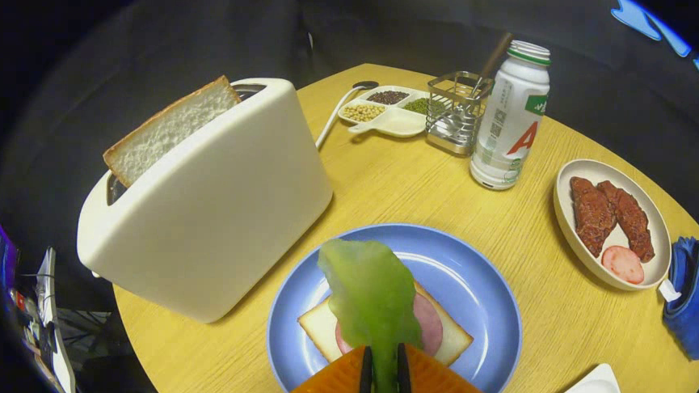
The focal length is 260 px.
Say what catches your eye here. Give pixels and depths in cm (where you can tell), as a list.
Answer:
- white bottle (511, 116): 19.8 cm
- round wooden table (556, 322): 14.9 cm
- blue plate (479, 281): 18.3 cm
- wire holder (457, 110)
- white toaster (216, 200): 17.0 cm
- green leaf (370, 297)

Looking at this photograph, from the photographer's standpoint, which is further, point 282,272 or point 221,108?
point 282,272

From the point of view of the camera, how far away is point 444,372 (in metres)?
0.09

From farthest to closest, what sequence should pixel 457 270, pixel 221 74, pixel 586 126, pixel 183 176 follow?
pixel 221 74 → pixel 586 126 → pixel 457 270 → pixel 183 176

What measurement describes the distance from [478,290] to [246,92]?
0.967 feet

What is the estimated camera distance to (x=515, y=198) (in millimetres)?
257

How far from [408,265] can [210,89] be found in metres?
0.23

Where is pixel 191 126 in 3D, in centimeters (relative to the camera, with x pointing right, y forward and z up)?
(-11.6, 15.7, 6.3)

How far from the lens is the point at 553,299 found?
0.17 metres

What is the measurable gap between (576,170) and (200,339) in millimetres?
517

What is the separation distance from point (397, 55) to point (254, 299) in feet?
2.17

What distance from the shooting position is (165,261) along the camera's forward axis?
149mm

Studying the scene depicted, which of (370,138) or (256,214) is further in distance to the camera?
(370,138)

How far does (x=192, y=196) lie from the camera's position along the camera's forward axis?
6.03 inches

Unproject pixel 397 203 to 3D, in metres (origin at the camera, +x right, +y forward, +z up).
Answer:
(0.051, 0.278, -0.008)

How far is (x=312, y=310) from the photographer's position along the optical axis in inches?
7.25

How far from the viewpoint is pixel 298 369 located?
161 mm

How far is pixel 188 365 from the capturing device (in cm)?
18.3
